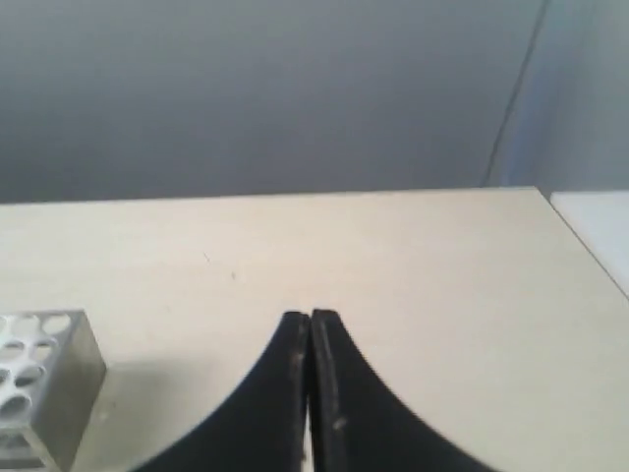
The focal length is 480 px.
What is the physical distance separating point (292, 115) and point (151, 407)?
64.8 centimetres

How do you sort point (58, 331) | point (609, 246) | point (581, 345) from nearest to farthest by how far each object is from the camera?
point (58, 331)
point (581, 345)
point (609, 246)

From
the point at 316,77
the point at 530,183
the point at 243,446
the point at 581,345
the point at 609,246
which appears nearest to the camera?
the point at 243,446

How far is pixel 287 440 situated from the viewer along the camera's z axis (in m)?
0.066

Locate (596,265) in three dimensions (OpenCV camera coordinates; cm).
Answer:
(36.1, 6.5, 62.5)

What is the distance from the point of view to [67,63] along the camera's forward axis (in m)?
0.888

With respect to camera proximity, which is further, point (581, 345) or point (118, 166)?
point (118, 166)

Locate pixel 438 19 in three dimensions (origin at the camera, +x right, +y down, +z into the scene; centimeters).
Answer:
(22.5, -35.1, 87.3)

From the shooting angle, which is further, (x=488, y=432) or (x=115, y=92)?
(x=115, y=92)

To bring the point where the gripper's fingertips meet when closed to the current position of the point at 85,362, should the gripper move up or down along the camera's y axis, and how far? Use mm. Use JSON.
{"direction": "down", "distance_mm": 97}

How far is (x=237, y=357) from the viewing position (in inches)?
19.70

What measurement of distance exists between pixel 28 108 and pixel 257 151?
44.2 centimetres

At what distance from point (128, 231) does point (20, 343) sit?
0.286 metres

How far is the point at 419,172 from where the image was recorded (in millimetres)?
1074

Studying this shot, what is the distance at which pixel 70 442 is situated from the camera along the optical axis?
399 mm

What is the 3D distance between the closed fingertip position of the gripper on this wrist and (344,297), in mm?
462

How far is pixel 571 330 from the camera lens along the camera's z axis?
535mm

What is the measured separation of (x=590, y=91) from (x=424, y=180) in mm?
355

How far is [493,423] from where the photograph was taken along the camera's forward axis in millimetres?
444

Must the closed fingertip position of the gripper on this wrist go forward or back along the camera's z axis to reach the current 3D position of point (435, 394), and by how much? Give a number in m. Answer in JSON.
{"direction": "forward", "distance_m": 0.347}

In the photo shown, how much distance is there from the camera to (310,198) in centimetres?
75.6

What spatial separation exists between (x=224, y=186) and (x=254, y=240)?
42.7 centimetres

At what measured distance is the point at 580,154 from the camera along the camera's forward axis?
3.173 ft

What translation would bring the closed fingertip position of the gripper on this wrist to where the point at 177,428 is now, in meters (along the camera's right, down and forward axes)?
(-0.121, 0.159, 0.317)

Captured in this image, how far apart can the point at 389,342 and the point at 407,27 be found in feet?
1.976

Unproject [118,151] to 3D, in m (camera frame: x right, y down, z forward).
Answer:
(-0.399, -0.130, 1.000)

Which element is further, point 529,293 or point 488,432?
point 529,293
